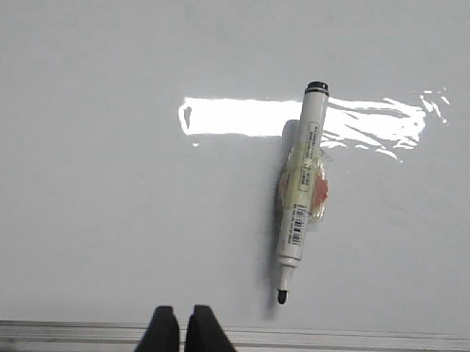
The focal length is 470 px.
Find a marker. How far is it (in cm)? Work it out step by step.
Location: (301, 169)
Opposite edges: (279, 302), (314, 82)
Apparent size = √((314 − 279)² + (302 − 82)²) = 223 px
True size ≈ 13.8 cm
Depth = focal length × true size ÷ apparent size = 470 × 13.8 ÷ 223 = 29.1 cm
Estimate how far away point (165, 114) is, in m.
0.311
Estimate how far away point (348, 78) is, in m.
0.330
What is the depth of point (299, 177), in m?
0.281
